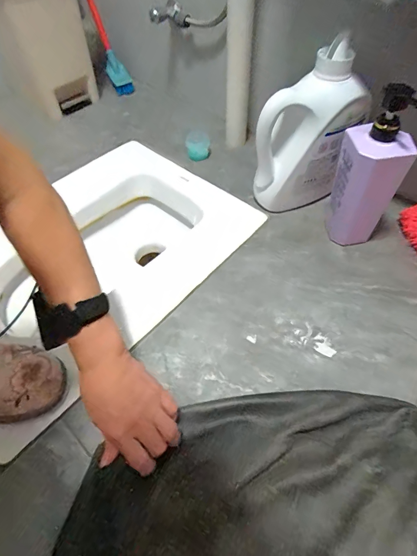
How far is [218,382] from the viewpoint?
504mm

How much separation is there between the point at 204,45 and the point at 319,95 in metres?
0.450

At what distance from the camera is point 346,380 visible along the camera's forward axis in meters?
0.501

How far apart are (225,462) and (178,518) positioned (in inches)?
2.89

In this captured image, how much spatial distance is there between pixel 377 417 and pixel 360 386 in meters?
0.059

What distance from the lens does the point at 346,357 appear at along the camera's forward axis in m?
0.515

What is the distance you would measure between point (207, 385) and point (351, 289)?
279 mm

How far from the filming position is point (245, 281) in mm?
592

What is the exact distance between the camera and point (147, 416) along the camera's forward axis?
0.412 meters

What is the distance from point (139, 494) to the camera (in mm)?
440

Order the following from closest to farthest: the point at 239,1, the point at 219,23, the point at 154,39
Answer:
the point at 239,1 → the point at 219,23 → the point at 154,39

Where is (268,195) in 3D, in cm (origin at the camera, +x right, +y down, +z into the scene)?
(12.1, -17.3, 67.3)

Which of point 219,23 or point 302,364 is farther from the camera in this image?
point 219,23

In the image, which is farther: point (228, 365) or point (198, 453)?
point (228, 365)

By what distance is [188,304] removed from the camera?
0.562 m

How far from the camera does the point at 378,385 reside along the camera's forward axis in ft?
1.621

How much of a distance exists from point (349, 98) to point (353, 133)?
0.072m

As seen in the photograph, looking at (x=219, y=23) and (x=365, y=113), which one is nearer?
(x=365, y=113)

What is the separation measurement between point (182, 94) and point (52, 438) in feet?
2.874

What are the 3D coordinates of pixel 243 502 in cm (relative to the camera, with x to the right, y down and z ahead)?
(3.8, 23.5, 41.1)

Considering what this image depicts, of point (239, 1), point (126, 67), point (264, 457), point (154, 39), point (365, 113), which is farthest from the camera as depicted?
point (126, 67)

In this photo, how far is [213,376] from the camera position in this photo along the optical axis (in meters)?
0.510

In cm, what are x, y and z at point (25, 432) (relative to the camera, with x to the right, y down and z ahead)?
(-23.7, 19.4, 48.0)
